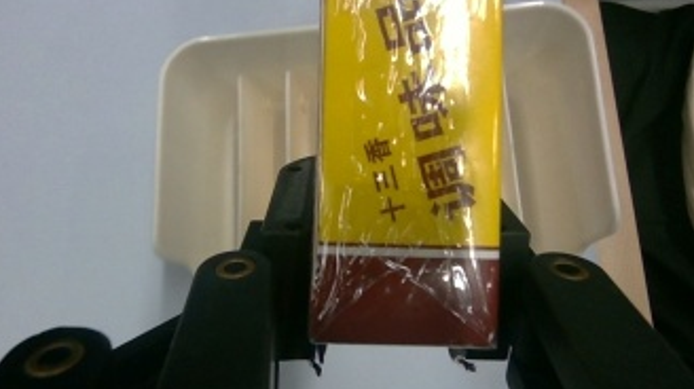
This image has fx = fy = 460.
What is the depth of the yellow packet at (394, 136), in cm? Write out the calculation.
Physical size ≈ 2.9 cm
Edges: (320, 136), (500, 138)
Size in pixels = √((500 − 320)² + (138 − 136)²) = 180 px
Distance from the camera = focal length × physical size / size in pixels = 460 × 2.9 / 180 = 7.4 cm
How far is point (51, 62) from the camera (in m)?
0.39
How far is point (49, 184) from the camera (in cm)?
36.4
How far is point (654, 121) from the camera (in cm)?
36.3
